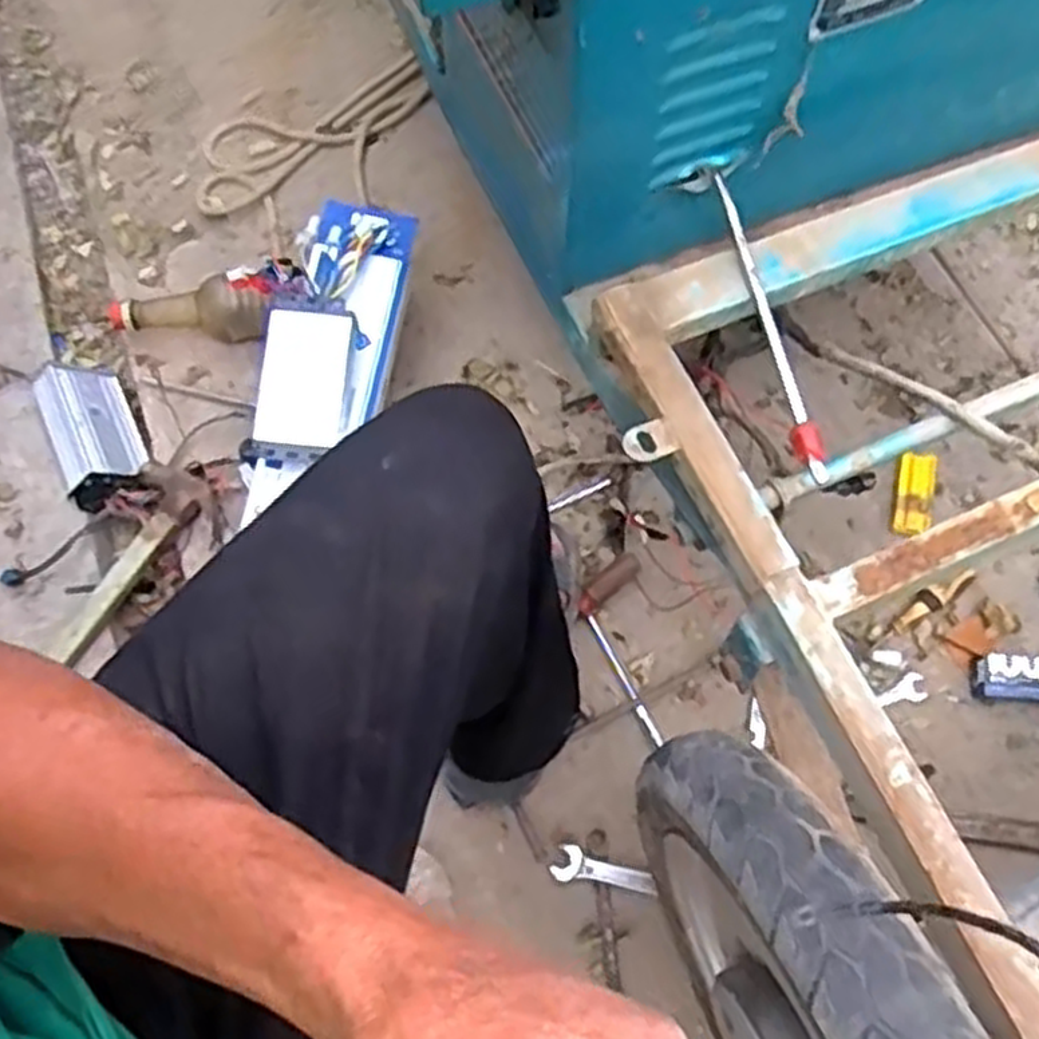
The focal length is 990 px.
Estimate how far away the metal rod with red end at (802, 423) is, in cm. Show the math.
Edge pixels: (709, 174), (822, 484)
Real size ≈ 26.3 cm
Size in the image = √((822 - 709)² + (484 - 174)²) = 330 px
Distance from the camera = focal length · real size / size in the image = 990 · 26.3 / 330 = 78.9 cm
